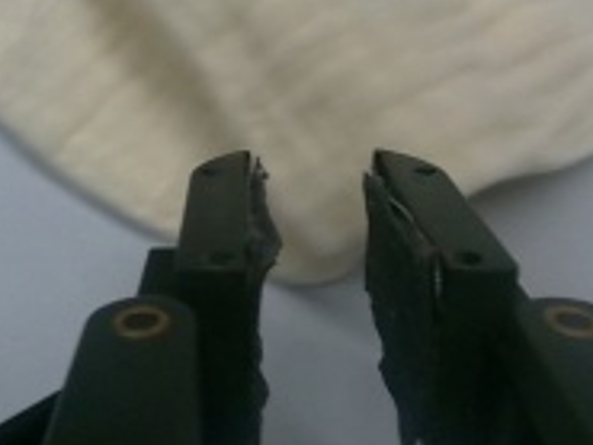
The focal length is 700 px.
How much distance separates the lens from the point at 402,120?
14.4 cm

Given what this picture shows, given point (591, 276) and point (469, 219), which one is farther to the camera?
point (591, 276)

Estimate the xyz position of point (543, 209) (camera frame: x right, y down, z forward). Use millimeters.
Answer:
(50, -3, 147)

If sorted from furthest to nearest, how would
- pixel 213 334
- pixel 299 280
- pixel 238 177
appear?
pixel 299 280 > pixel 238 177 > pixel 213 334

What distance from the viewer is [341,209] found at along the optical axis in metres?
0.138

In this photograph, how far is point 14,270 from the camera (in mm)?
158

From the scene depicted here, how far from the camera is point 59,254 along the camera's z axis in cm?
15.8

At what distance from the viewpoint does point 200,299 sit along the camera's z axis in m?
0.076

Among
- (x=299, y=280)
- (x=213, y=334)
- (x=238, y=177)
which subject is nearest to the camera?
(x=213, y=334)

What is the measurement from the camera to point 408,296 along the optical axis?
0.082 metres

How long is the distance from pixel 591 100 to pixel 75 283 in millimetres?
120

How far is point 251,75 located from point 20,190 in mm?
63

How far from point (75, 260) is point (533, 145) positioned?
0.103 m

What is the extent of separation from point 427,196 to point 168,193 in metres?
0.081

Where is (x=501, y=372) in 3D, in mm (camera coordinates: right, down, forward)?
(21, 15, 73)

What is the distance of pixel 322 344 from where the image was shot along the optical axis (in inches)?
5.64

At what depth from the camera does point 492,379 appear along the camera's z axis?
7.6 centimetres

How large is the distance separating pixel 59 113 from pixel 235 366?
0.116 metres

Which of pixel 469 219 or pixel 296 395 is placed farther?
pixel 296 395

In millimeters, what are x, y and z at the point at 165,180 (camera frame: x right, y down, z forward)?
(-31, -10, 160)

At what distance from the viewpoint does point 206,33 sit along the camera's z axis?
16.1 centimetres

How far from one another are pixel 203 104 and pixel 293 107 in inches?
0.90

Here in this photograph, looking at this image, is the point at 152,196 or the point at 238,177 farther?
the point at 152,196
